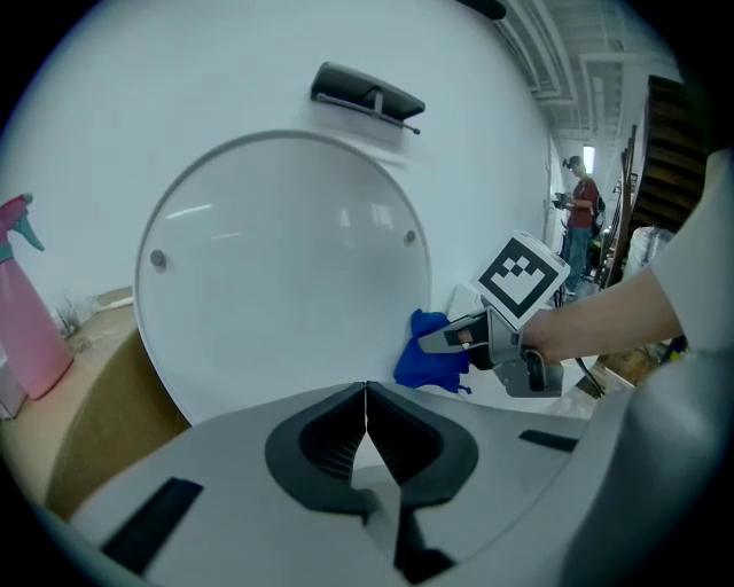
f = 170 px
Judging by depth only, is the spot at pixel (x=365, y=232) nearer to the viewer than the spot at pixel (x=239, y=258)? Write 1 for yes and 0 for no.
0
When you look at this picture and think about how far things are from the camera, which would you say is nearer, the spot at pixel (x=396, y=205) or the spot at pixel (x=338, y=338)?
spot at pixel (x=396, y=205)
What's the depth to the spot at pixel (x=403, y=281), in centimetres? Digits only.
25.3
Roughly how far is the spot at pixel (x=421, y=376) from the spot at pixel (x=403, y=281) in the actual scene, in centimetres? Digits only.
14.5
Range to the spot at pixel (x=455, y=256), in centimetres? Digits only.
71.7
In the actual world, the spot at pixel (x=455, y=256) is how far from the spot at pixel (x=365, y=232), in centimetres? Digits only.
66.7
